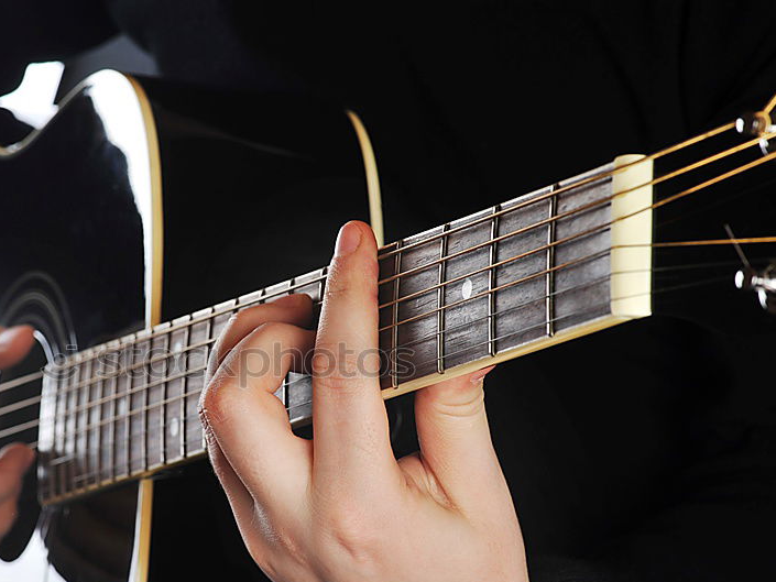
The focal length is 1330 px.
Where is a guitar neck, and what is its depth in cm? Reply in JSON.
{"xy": [418, 324], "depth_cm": 79.1}
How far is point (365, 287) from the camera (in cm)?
79.7
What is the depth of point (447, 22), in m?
1.023
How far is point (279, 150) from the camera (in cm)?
102.6
